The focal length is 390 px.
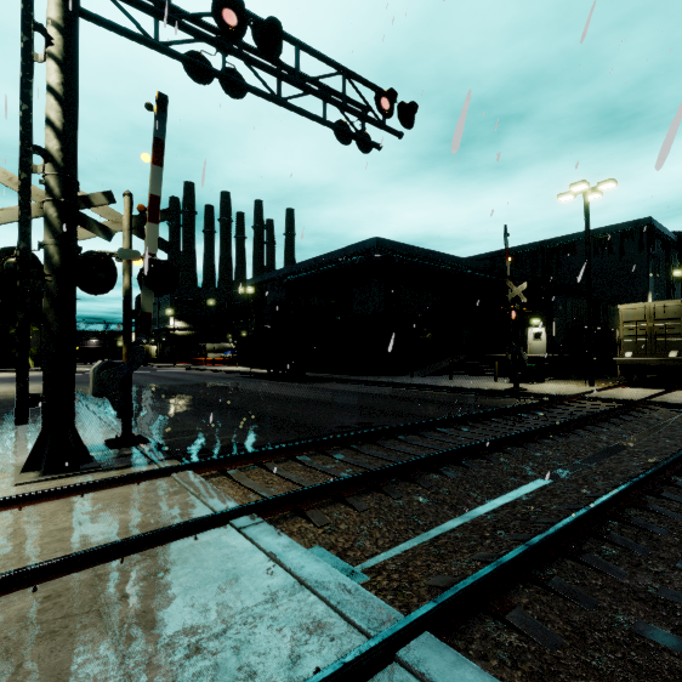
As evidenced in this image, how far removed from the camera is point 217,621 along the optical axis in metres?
2.61

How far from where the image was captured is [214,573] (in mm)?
3184

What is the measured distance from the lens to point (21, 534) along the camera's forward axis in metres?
3.83

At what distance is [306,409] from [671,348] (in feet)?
57.4

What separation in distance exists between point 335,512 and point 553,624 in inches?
98.8

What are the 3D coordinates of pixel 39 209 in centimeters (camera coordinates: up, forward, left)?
(218, 627, 503)

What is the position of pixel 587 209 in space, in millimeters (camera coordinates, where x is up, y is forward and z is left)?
(6486, 19725, -12174)

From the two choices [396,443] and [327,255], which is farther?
[327,255]

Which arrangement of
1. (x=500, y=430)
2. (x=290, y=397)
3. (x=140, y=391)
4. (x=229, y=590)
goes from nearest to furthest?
(x=229, y=590) < (x=500, y=430) < (x=290, y=397) < (x=140, y=391)

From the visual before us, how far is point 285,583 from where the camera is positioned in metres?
3.06

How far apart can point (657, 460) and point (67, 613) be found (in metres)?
8.78

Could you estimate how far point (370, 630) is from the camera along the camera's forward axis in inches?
99.2

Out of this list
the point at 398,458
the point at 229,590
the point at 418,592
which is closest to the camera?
the point at 229,590

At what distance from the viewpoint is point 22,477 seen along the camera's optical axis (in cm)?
541

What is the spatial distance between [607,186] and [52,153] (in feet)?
73.0

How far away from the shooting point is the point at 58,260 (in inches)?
229

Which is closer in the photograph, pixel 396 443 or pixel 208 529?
pixel 208 529

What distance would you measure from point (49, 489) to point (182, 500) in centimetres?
169

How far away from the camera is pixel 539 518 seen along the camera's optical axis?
4.66 metres

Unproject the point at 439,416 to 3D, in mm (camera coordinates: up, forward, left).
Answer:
(-2449, 12567, -3141)

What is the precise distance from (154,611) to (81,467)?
13.7 feet

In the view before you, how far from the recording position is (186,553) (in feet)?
11.4

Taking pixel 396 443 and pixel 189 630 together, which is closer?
pixel 189 630
